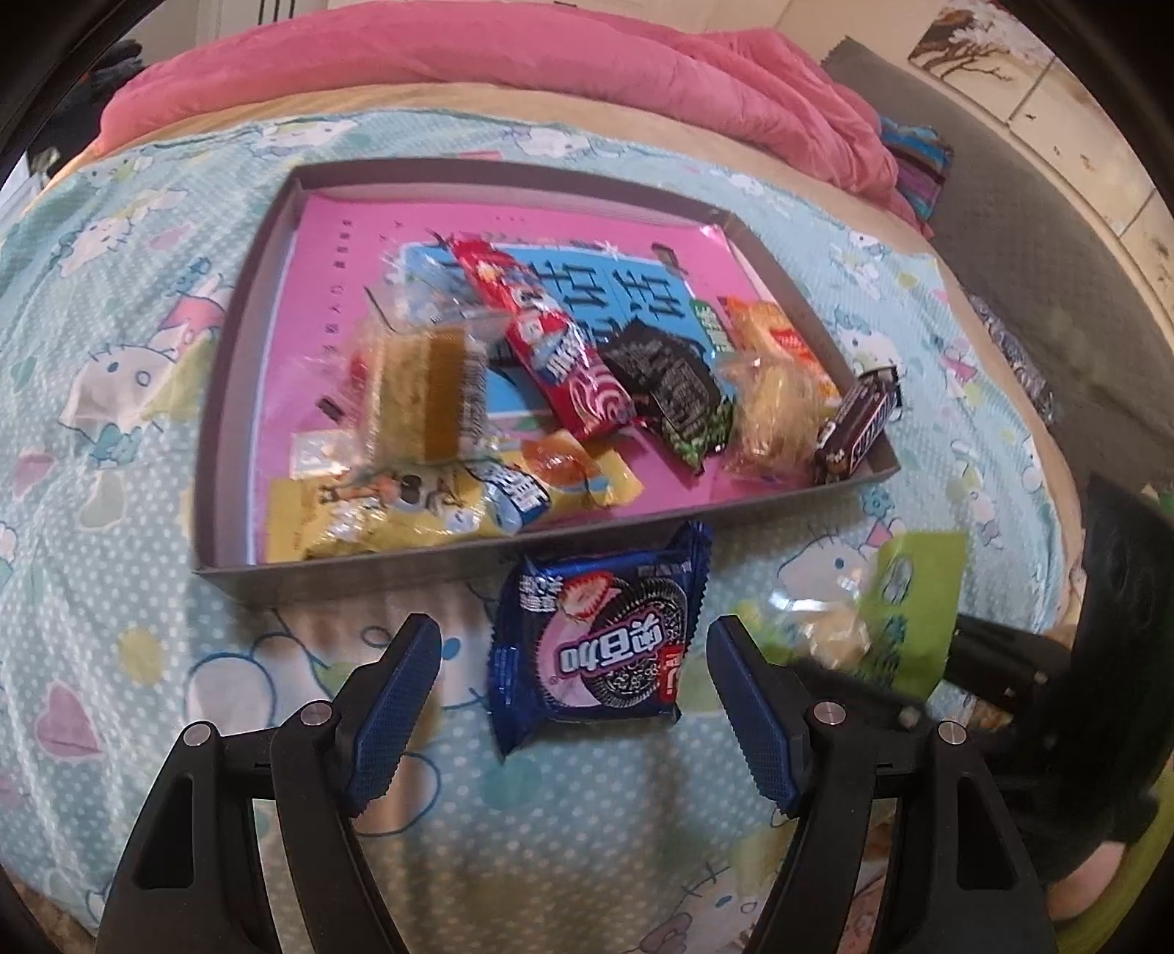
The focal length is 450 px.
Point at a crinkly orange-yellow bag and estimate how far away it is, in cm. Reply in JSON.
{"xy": [763, 326], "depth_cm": 22.2}
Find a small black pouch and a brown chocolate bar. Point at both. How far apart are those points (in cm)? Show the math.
Small black pouch: pixel (672, 390), depth ~ 17.3 cm
Brown chocolate bar: pixel (859, 430), depth ~ 18.8 cm
Gap across the image ~ 10.0 cm
Depth gap = 18.8 - 17.3 = 1.5 cm
Total distance = sqrt(gap across the image**2 + depth gap**2) = sqrt(10.0**2 + 1.5**2) = 10.1 cm
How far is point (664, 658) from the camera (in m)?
0.13
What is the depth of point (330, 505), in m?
0.11
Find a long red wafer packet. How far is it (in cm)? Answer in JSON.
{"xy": [547, 335], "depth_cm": 15.9}
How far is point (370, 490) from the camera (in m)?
0.12
